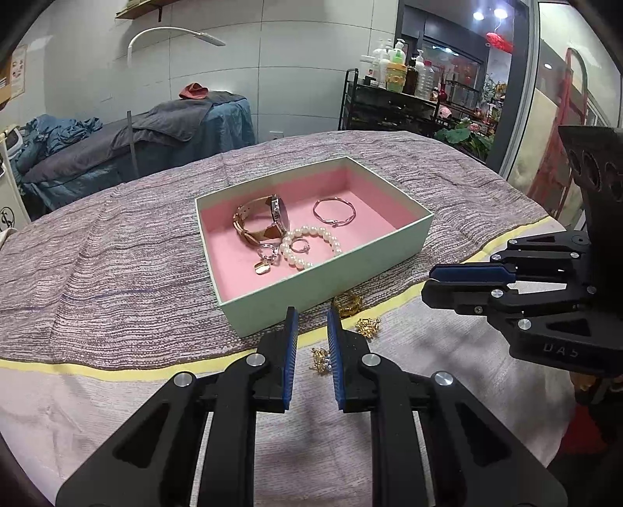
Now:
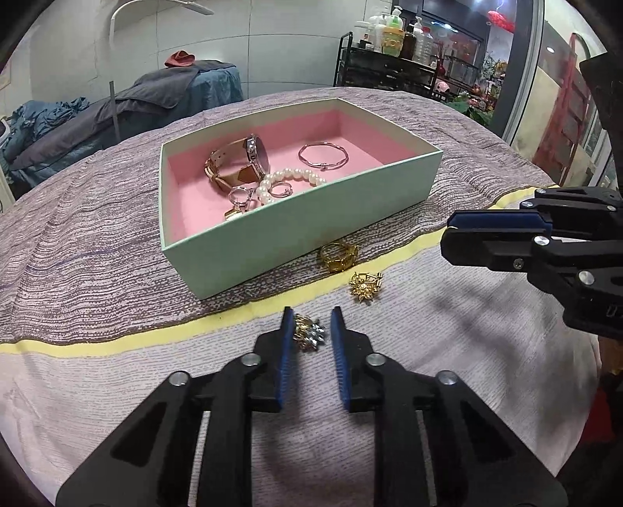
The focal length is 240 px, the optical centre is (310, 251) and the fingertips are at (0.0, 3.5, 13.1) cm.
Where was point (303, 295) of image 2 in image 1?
[320, 335]
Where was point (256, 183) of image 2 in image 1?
[278, 238]
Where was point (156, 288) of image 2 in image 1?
[200, 326]
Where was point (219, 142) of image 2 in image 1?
[244, 199]
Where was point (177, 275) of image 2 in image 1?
[218, 317]
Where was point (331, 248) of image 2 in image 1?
[341, 298]
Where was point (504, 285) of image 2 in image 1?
[479, 324]
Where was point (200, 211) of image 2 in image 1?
[231, 261]
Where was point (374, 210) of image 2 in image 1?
[375, 268]
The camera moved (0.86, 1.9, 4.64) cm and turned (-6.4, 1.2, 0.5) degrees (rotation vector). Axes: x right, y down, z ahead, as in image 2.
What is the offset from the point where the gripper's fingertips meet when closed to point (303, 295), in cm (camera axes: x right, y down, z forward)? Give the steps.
In image 1: (320, 335)
Lens distortion: too large to triangulate
Estimated depth ≈ 13.8 cm
Right of the camera = (x − centre x) × depth ÷ focal length = (303 − 310) × 13.8 ÷ 240 = -0.4 cm
Down from the camera = (y − centre y) × depth ÷ focal length = (295 − 251) × 13.8 ÷ 240 = 2.5 cm
From the fingertips = (right, down, depth) − fingertips = (-0.4, 2.5, 13.8) − (0.0, 3.5, 13.1) = (-0.4, -1.0, 0.7) cm
Would the fingertips close on that exact spot? maybe
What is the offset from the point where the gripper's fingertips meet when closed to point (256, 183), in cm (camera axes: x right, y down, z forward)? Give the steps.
In image 1: (278, 238)
Lens distortion: too large to triangulate
Estimated depth ≈ 20.4 cm
Right of the camera ≈ -4.9 cm
Down from the camera ≈ -6.1 cm
From the fingertips = (right, down, depth) − fingertips = (-4.9, -6.1, 20.4) − (0.0, 3.5, 13.1) = (-4.9, -9.6, 7.3) cm
Would the fingertips close on that exact spot? no
